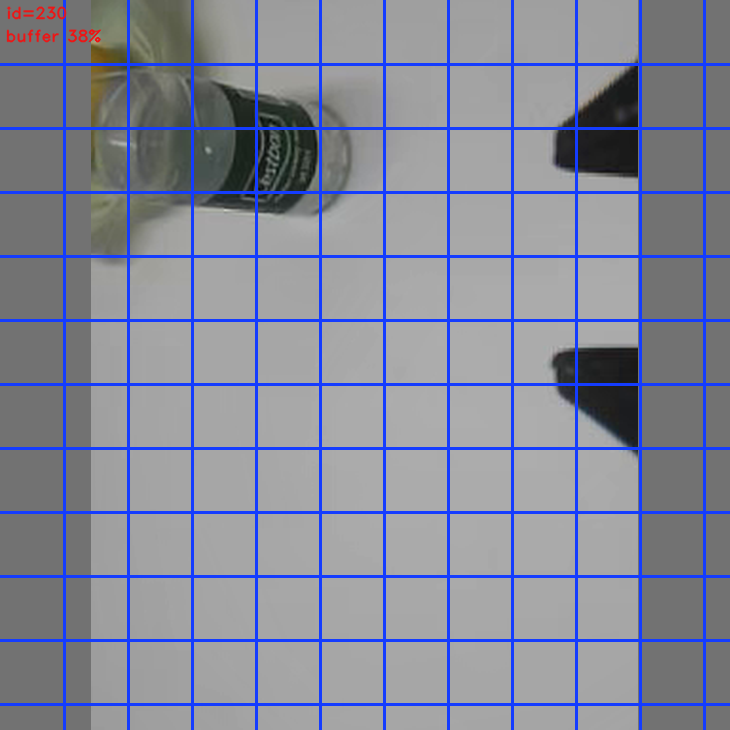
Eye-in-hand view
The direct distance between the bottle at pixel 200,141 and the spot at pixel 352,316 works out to 5 inches.
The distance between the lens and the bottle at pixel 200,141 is 16 inches.
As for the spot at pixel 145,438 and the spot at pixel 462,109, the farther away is the spot at pixel 145,438.
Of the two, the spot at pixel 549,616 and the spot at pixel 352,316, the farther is the spot at pixel 352,316.
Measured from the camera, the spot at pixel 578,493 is 15 inches away.
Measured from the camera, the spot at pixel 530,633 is 16 inches away.
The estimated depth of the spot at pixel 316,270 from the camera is 19 inches.
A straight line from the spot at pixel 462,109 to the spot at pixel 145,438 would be 12 inches long.
